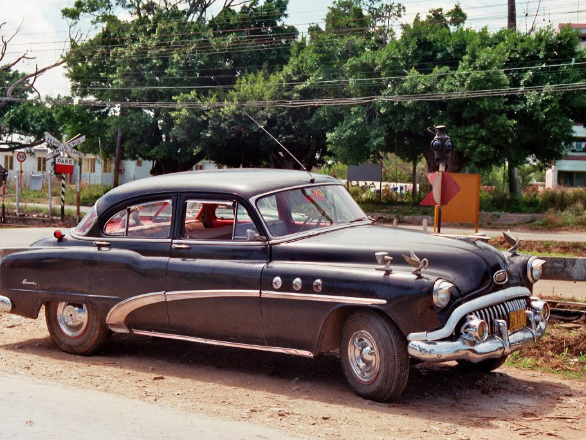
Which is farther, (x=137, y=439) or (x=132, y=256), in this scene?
(x=132, y=256)

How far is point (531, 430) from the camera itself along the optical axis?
16.2ft

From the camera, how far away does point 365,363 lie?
18.4ft

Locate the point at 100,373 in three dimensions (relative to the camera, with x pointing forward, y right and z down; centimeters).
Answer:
(640, -166, 132)

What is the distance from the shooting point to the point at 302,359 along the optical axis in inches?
277

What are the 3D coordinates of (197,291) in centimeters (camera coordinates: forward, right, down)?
(631, -81, 61)

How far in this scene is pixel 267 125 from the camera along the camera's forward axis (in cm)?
4037

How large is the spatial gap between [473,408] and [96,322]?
354 centimetres

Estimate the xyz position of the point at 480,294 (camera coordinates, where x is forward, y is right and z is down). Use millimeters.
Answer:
(5417, 1367, 539)

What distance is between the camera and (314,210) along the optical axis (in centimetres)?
644

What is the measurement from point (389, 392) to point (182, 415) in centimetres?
150

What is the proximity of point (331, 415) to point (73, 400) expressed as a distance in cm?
186

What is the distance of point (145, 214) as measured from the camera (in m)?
6.88

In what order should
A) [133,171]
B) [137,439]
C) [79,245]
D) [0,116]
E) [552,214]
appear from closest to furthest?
[137,439]
[79,245]
[552,214]
[0,116]
[133,171]

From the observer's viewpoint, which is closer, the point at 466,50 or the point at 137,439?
the point at 137,439

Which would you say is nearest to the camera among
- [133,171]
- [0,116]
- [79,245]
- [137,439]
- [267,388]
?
[137,439]

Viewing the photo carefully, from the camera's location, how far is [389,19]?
142ft

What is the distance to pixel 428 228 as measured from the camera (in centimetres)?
3167

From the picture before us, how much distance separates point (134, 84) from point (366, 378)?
141 feet

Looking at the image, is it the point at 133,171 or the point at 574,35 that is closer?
the point at 574,35

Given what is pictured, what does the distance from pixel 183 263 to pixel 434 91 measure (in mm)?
27200

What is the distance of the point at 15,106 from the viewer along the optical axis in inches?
2172

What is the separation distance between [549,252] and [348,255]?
16.2m
